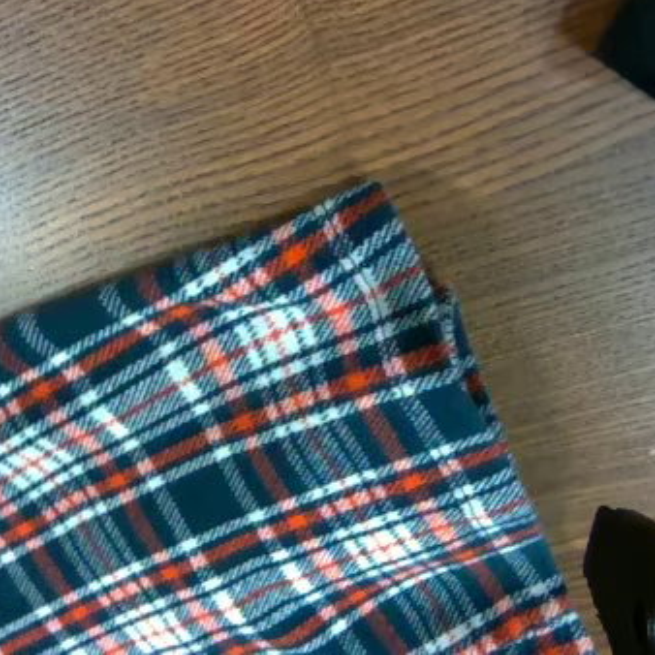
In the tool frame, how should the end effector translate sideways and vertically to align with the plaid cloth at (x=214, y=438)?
2.6 cm left / 4.2 cm down.
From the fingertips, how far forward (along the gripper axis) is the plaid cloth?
8.1 cm.
